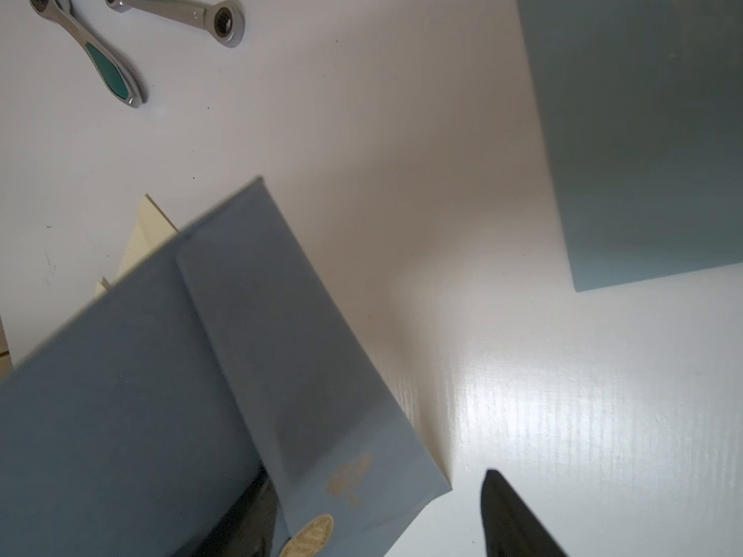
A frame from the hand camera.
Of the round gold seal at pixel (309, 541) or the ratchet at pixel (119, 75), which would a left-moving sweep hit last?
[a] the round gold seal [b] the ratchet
b
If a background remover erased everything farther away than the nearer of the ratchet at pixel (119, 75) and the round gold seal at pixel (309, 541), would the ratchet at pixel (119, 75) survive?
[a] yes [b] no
b
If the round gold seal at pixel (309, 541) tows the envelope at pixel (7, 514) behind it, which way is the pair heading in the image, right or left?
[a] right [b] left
a
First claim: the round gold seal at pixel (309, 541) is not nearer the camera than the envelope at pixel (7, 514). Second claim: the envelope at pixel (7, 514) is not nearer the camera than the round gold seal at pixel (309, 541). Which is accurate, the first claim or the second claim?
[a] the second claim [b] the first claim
b
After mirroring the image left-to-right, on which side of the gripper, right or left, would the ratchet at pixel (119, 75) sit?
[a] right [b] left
a
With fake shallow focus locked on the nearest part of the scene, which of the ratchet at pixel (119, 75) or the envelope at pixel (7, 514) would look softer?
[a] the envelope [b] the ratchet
b
